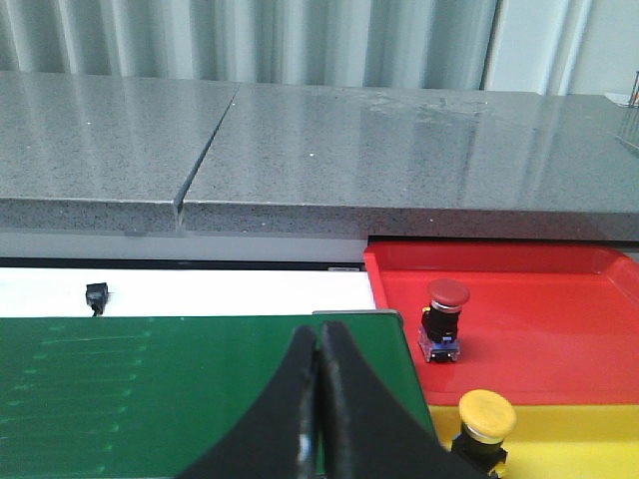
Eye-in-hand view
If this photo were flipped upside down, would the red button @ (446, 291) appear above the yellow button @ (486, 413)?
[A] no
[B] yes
A
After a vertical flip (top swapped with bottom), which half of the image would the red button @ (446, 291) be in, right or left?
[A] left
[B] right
B
